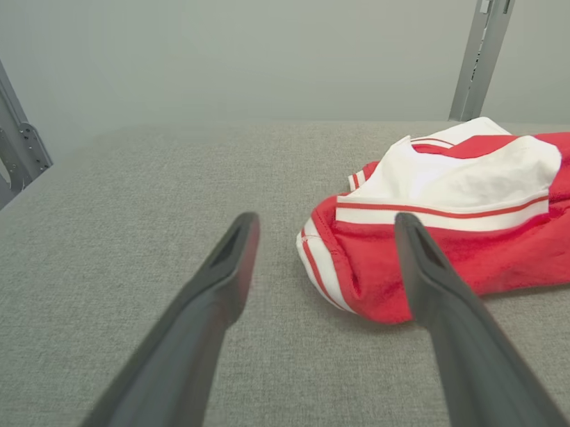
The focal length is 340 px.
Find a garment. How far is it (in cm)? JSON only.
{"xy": [566, 201], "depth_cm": 25.5}
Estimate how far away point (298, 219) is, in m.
0.276
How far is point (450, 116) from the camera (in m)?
0.789
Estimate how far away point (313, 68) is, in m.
0.712
